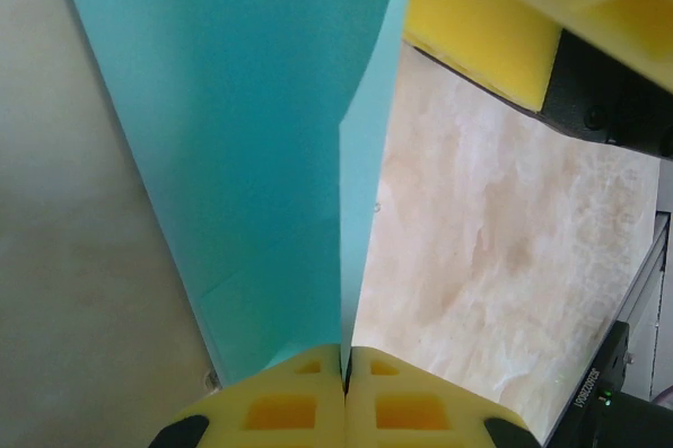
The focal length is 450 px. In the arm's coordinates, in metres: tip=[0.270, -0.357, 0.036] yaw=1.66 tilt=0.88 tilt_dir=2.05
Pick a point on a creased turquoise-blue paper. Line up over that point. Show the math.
Creased turquoise-blue paper: pixel (245, 49)
Going straight down, the gripper lands at: (308, 352)
Gap right in the picture ≈ -0.014 m
Gap up in the picture ≈ 0.065 m
Picture right, in the arm's axes = (cos(yaw), sin(yaw)) = (cos(1.66), sin(1.66)) = (-0.089, 0.996)
Picture up, in the arm's axes = (-sin(yaw), cos(yaw)) = (-0.996, -0.089)
Move = gap right × picture right + gap up × picture up = -0.014 × (-0.089, 0.996) + 0.065 × (-0.996, -0.089) = (-0.063, -0.020) m
New position = tip + move = (0.270, -0.357) + (-0.063, -0.020) = (0.207, -0.377) m
Distance to move = √((-0.063)² + (-0.020)²) = 0.066 m
Lined up to begin with (within 0.02 m)? 0.066 ≥ 0.02, so no
